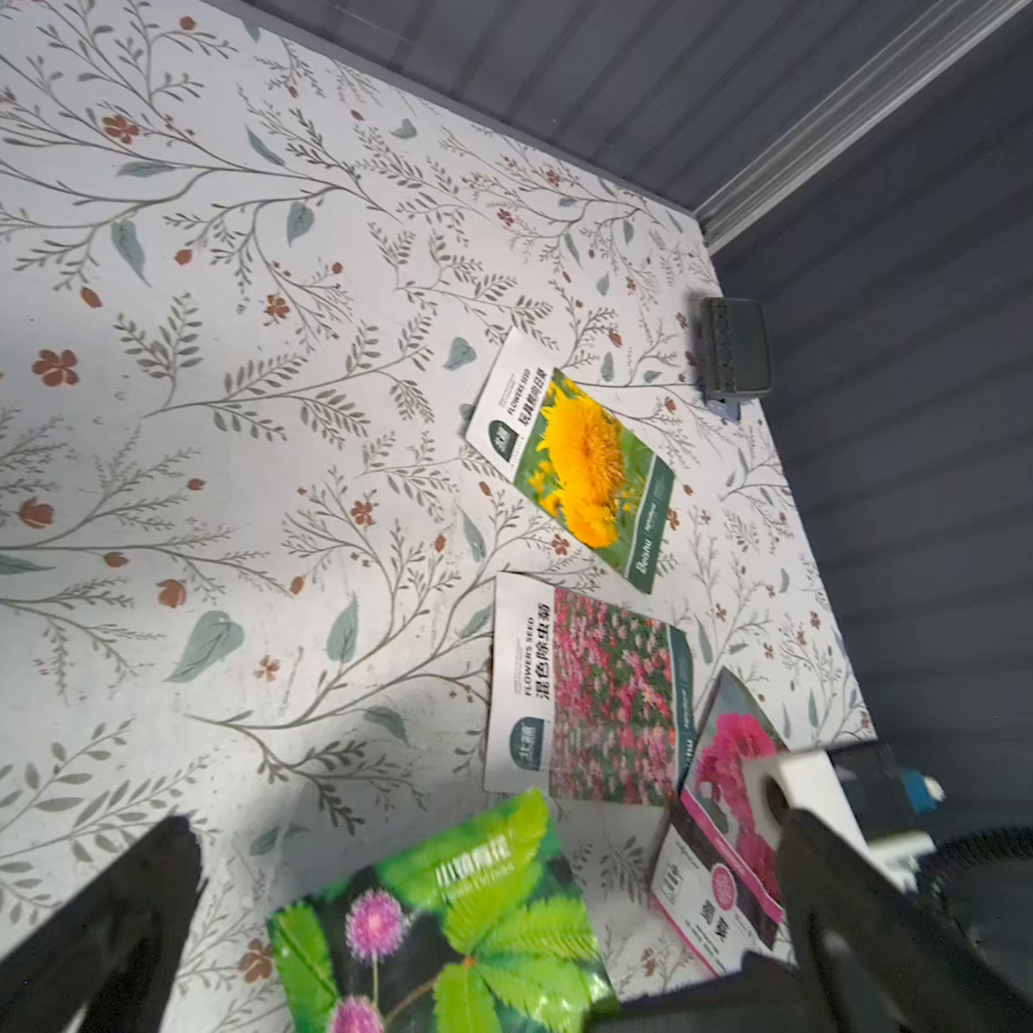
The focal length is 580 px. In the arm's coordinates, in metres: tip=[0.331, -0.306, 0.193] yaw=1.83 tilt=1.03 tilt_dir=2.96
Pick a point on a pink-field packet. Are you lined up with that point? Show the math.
Pink-field packet: pixel (590, 695)
Going straight down, the gripper lands at: (214, 815)
Gap right in the picture ≈ 0.207 m
Gap up in the picture ≈ 0.058 m
Picture right, in the arm's axes = (cos(yaw), sin(yaw)) = (cos(1.83), sin(1.83)) = (-0.256, 0.967)
Picture up, in the arm's axes = (-sin(yaw), cos(yaw)) = (-0.967, -0.256)
Move = gap right × picture right + gap up × picture up = 0.207 × (-0.256, 0.967) + 0.058 × (-0.967, -0.256) = (-0.109, 0.185) m
Goal = tip + move = (0.331, -0.306) + (-0.109, 0.185) = (0.222, -0.121) m
Distance to move = √((-0.109)² + 0.185²) = 0.215 m
Lined up (within 0.02 m)? 0.215 ≥ 0.02, so no
